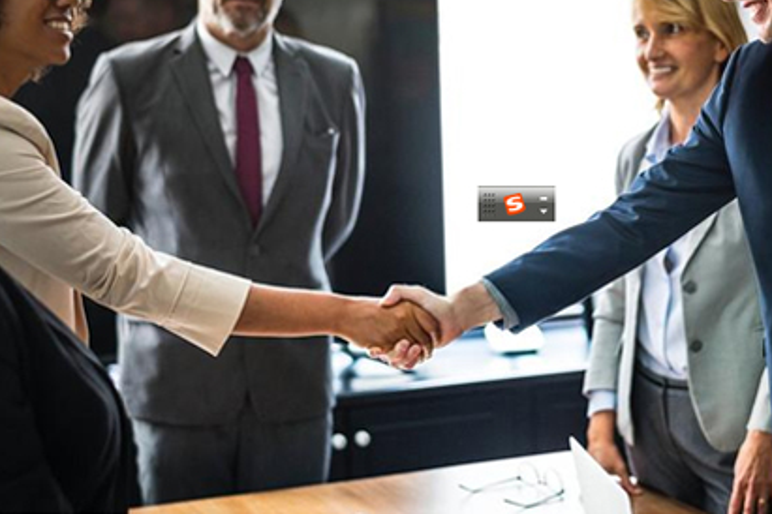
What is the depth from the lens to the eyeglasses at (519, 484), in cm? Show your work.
Edge pixels: (462, 504), (565, 484)
Physical span across the line of sight ~ 19.9 cm
Span in the image = sqrt((565 - 462)**2 + (504 - 484)**2) = 105 px
Focal length ~ 1280 px
Depth = focal length * physical span / span in the image = 1280 * 19.9 / 105 = 242.6 cm
